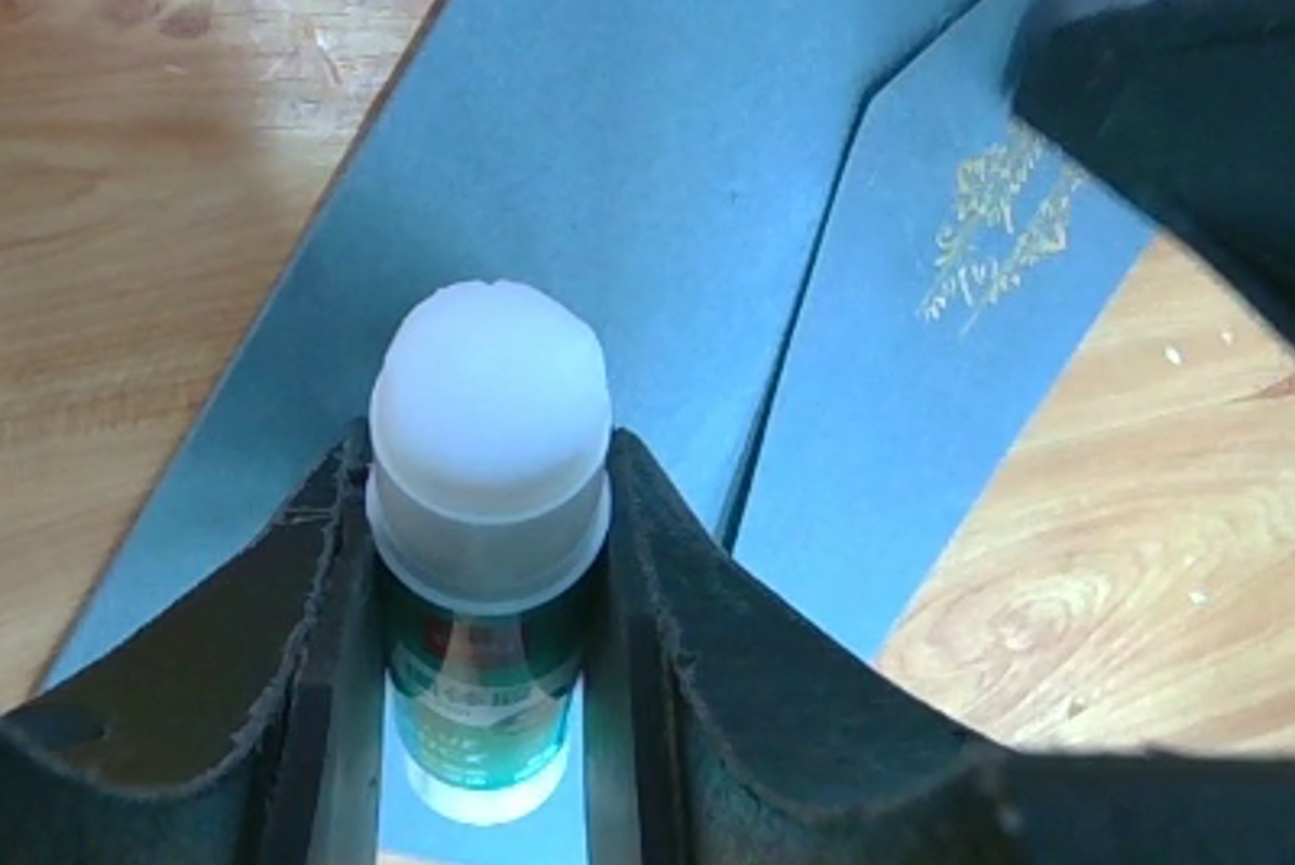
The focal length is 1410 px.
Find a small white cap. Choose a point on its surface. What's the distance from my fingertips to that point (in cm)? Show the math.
Where the fingertips would meet: pixel (487, 450), depth ≈ 14.9 cm
Small white cap: pixel (490, 393), depth ≈ 9.7 cm
Ahead = object depth − fingertip depth = 9.7 − 14.9 = -5.2 cm
Right of the fingertips ≈ 0.1 cm
Down from the fingertips ≈ -1.0 cm
Total distance = √(ahead² + right² + down²) = √((-5.2)² + 0.1² + (-1.0)²) = 5.3 cm
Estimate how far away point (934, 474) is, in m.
0.191
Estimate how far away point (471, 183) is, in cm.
14.4
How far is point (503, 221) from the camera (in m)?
0.148
